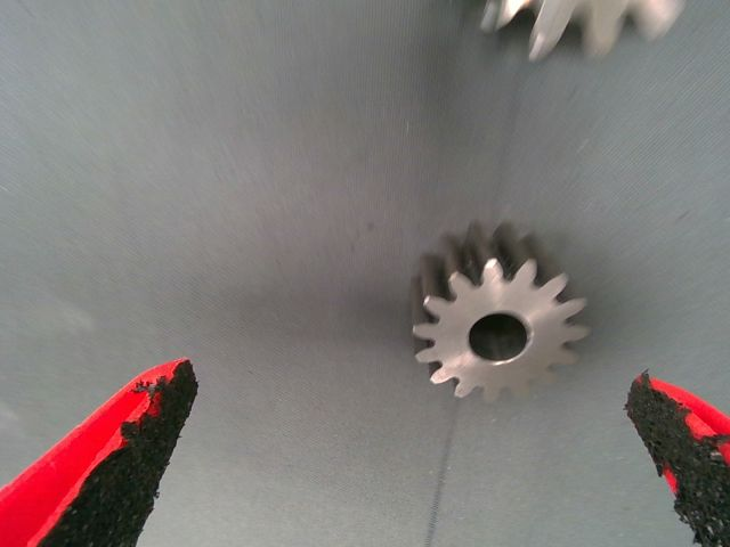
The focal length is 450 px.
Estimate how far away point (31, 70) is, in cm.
10.9
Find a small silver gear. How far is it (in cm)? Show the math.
Location: (495, 327)
Edge pixels: (427, 363), (555, 265)
Apparent size = sqrt((555 - 427)**2 + (363 - 265)**2) = 161 px
Physical size ~ 3.9 cm
Distance = focal length * physical size / apparent size = 450 * 3.9 / 161 = 10.9 cm
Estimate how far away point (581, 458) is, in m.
0.164
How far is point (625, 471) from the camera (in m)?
0.166
